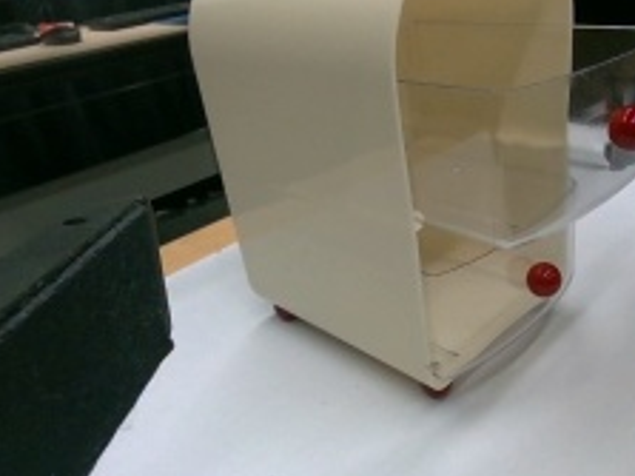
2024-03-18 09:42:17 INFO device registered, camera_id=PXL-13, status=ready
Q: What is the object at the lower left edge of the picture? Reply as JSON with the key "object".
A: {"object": "a dark, box-like object with a flat side"}
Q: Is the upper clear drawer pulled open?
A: Yes, it's pulled open.
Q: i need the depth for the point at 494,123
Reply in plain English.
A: Seen from the camera, the point at 494,123 lies at a depth of 20.5 cm.
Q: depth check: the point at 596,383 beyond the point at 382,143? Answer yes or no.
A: yes
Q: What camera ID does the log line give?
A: PXL-13
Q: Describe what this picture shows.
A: A small cream-coloured drawer unit with clear drawers and round red knobs stands on a white surface, with a dark box-like object to its left.
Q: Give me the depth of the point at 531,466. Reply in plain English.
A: The depth at the point at 531,466 is 25.9 cm.
